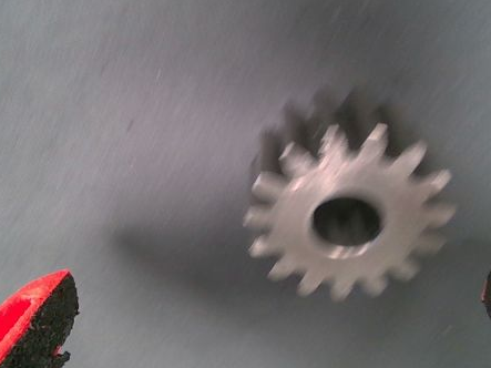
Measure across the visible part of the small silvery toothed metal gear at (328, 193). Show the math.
True size ≈ 4.6 cm
Endpoints: (264, 134), (414, 272)
Size in the image = √((414 − 264)² + (272 − 134)²) = 204 px
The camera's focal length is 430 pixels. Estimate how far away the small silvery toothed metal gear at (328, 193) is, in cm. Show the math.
Distance = focal length × true size / size in the image = 430 × 4.6 / 204 = 9.7 cm
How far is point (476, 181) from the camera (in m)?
0.109
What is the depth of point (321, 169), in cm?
8.1
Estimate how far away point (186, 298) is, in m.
0.133
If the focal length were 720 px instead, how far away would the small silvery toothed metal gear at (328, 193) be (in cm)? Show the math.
Distance = focal length × true size / size in the image = 720 × 4.6 / 204 = 16.2 cm
